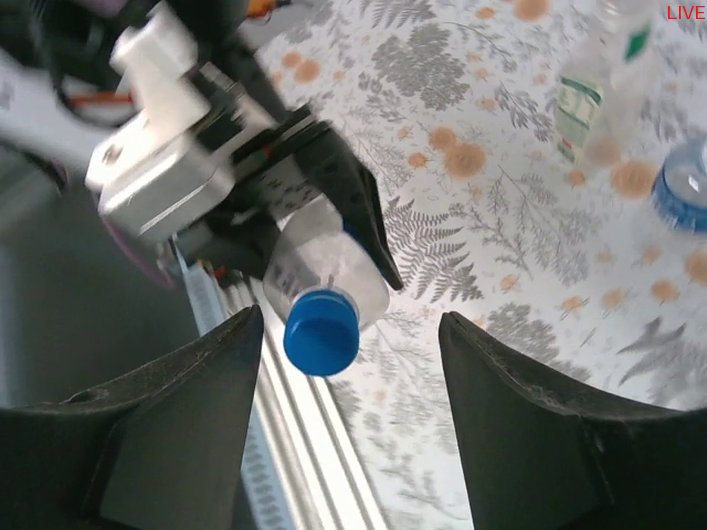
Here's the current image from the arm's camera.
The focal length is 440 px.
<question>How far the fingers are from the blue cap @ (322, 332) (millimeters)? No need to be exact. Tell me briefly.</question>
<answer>It measures 23 mm.</answer>
